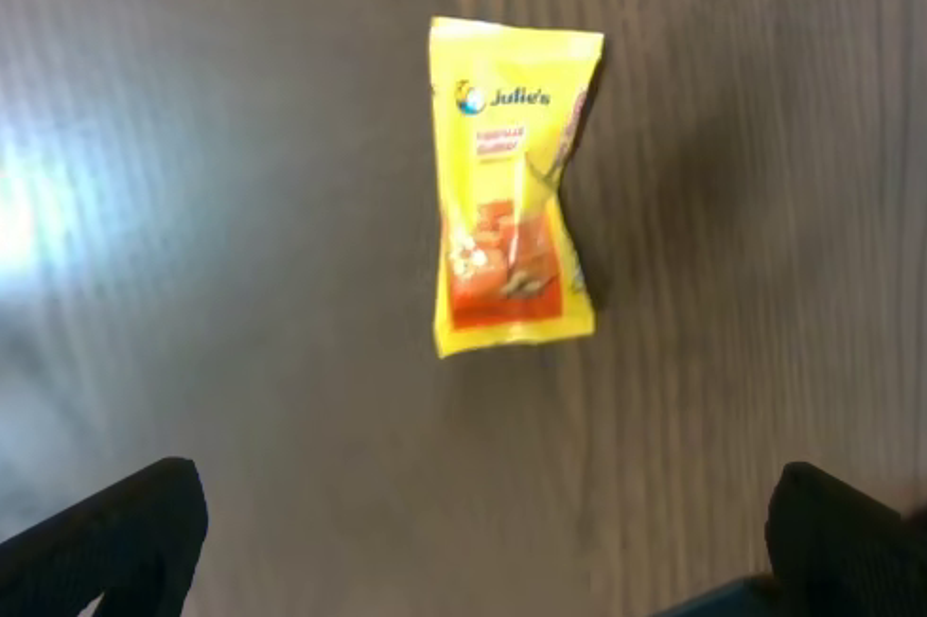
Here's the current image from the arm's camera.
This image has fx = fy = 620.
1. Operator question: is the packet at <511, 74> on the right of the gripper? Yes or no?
Yes
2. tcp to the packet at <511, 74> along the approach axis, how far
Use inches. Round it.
7 inches
